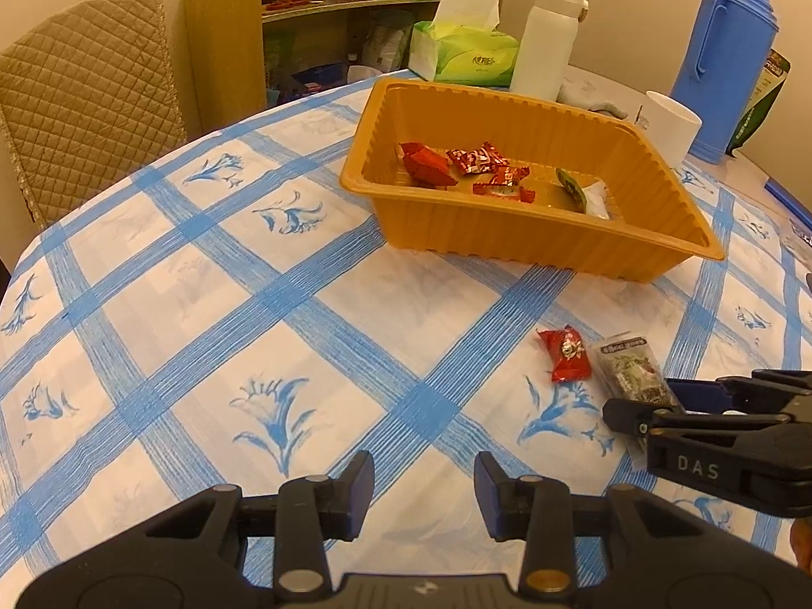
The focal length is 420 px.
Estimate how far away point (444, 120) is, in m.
0.364
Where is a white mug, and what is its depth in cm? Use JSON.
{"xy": [669, 125], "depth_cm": 40.1}
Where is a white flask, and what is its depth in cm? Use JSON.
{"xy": [550, 31], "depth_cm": 40.1}
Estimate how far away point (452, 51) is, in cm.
45.6
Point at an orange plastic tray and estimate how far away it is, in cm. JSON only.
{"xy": [525, 120], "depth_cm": 36.2}
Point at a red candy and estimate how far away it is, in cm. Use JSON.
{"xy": [566, 348], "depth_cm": 24.1}
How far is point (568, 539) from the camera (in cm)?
7.1
